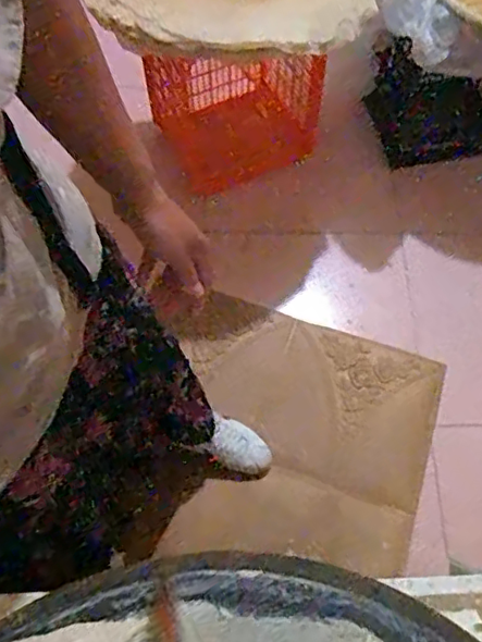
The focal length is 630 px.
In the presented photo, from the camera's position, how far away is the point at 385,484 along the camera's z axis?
1204 mm

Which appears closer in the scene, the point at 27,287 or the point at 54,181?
the point at 27,287

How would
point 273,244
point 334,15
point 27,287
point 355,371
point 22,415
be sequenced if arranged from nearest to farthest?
point 27,287, point 22,415, point 334,15, point 355,371, point 273,244

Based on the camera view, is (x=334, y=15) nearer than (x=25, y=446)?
No

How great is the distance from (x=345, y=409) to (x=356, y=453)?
3.53 inches

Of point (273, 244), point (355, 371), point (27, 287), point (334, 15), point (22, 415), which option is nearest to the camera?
point (27, 287)

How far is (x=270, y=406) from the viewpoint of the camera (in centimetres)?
130.0

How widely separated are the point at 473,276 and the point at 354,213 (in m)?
0.32

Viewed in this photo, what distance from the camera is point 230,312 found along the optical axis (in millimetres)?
1382

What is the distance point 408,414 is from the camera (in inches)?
49.30

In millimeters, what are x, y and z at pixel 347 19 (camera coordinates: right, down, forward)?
(196, -557, 1127)

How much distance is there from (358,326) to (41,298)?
3.221ft

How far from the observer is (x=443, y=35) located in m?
1.12

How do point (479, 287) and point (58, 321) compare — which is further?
point (479, 287)

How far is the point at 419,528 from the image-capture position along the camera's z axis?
1.16m

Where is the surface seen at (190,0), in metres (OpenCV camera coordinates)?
(-0.099, -0.632, 1.218)

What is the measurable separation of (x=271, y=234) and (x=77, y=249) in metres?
0.89

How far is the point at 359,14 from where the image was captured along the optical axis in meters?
1.12

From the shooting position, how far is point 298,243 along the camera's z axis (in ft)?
4.80

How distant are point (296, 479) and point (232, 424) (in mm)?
168

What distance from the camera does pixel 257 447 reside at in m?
1.20

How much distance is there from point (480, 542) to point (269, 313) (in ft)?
2.00

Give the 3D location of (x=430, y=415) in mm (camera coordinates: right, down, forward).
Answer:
(377, 187, 1244)
